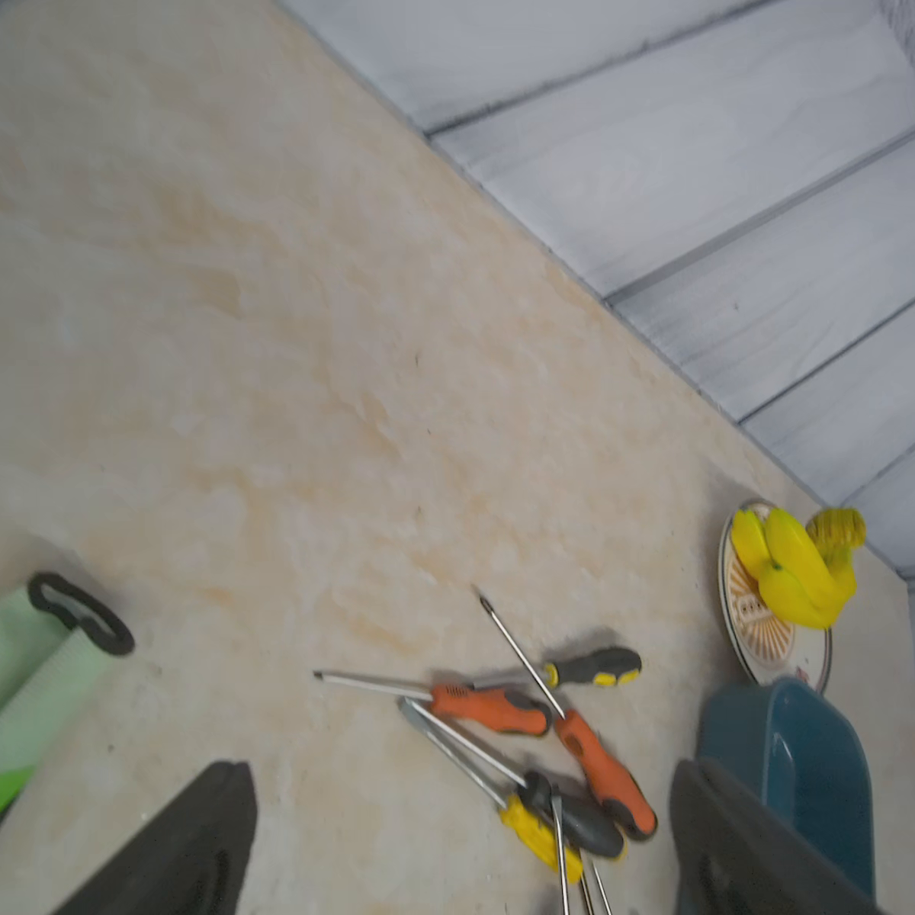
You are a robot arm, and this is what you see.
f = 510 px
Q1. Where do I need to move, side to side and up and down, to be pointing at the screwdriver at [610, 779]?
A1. Right: 11.1 centimeters / down: 23.7 centimeters.

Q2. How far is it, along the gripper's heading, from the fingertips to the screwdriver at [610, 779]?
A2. 16.2 centimeters.

